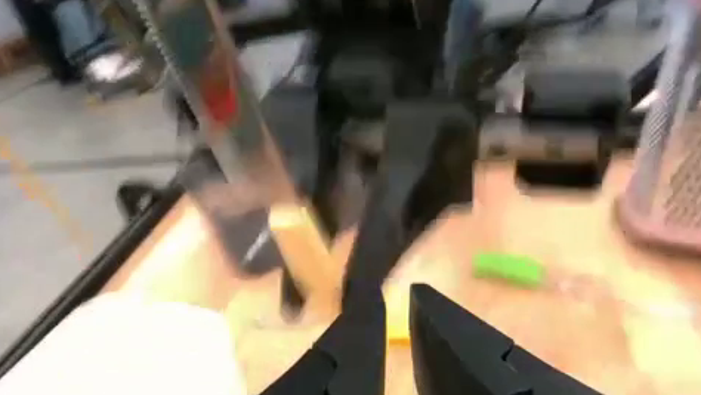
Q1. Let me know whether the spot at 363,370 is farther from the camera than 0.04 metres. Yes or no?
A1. yes

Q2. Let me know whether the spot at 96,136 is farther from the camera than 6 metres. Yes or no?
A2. no

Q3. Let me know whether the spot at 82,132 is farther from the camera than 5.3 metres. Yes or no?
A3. no

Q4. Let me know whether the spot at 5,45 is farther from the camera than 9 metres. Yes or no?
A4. no

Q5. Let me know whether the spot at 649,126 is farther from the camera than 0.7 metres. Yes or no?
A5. no

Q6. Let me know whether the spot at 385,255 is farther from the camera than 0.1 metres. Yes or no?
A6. yes

